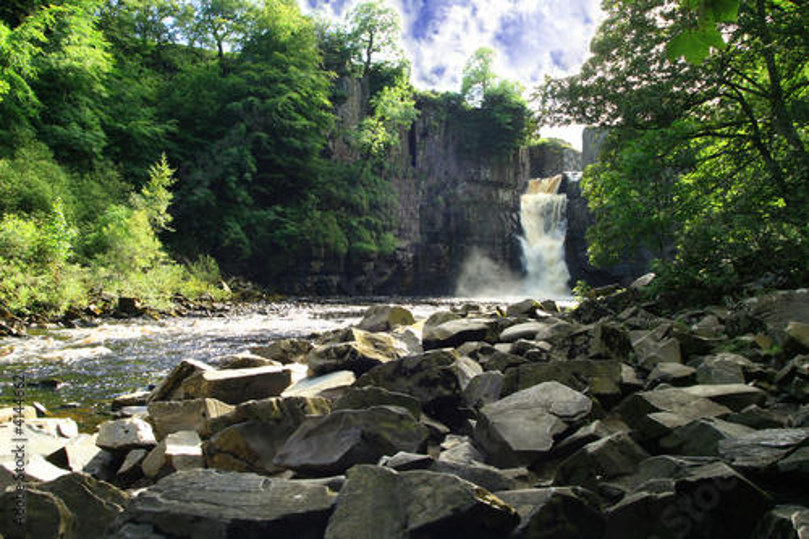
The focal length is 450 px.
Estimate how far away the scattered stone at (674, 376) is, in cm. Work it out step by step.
Endpoints: (647, 376), (696, 373)
Actual size ≈ 36.4 cm
Size in the image = √((696 − 647)² + (376 − 373)²) = 49 px
Distance = focal length × actual size ÷ size in the image = 450 × 36.4 ÷ 49 = 334.3 cm
